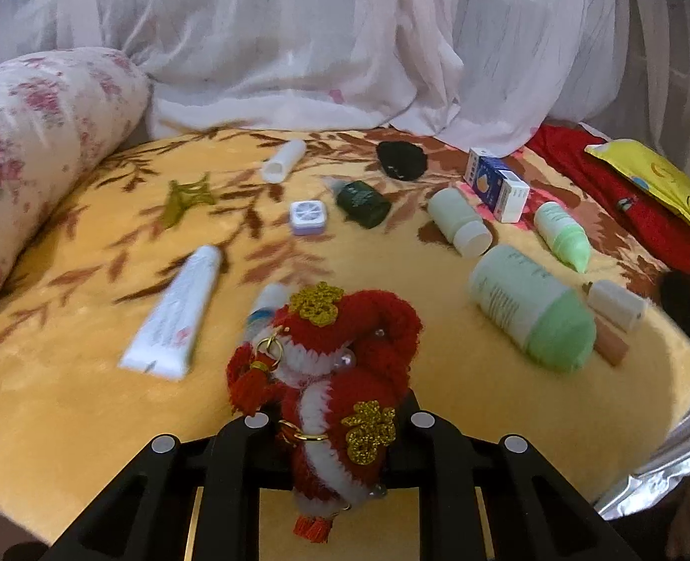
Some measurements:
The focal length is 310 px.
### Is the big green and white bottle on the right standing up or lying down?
It is lying on its side.

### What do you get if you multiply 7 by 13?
It's 91.

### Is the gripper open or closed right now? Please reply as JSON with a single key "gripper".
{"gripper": "closed"}

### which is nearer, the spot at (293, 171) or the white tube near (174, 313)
the white tube near (174, 313)

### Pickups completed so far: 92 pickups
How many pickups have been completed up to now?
So far, 92 pickups have been completed.

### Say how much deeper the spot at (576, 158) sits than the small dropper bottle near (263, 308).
roughly 0.311 m

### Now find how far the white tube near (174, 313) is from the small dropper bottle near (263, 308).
roughly 0.056 m

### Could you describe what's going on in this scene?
A black gripper is in front of a yellow blanket with a brown leaf pattern, with a small red and white knitted figure between its jaws. Bottles, a white tube, a small carton and other little items are scattered over the blanket. A floral pillow is on the left, and pale sheer fabric hangs at the back.

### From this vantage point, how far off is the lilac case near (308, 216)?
roughly 0.269 m

